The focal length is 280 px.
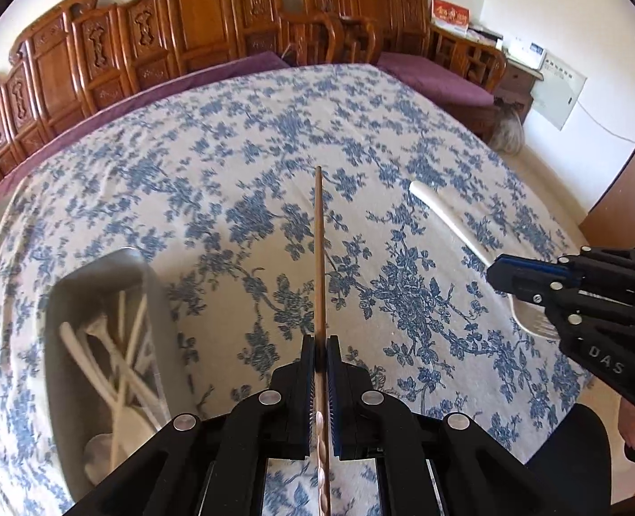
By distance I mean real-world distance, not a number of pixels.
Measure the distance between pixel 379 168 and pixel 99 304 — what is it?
36.0 centimetres

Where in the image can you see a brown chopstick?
[318,248]

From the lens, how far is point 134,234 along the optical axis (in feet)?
0.878

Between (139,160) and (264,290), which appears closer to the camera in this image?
(264,290)

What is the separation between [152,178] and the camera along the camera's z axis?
320mm

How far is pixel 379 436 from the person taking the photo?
6.4 centimetres

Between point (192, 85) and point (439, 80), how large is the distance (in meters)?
0.928

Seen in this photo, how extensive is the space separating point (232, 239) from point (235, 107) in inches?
12.20

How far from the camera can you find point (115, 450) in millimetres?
122

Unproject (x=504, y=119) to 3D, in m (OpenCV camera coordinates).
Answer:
(1.116, -0.861, 1.222)

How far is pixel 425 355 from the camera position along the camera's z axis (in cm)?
20.6

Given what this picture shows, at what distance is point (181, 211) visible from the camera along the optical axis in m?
0.286

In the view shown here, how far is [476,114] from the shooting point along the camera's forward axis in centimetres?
91.2

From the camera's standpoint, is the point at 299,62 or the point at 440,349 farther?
the point at 299,62

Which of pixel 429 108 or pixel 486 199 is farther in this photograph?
pixel 429 108

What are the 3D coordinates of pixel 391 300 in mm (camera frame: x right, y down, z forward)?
(65, 37, 234)

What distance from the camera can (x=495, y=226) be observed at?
0.292m

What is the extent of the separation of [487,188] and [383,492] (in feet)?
1.306
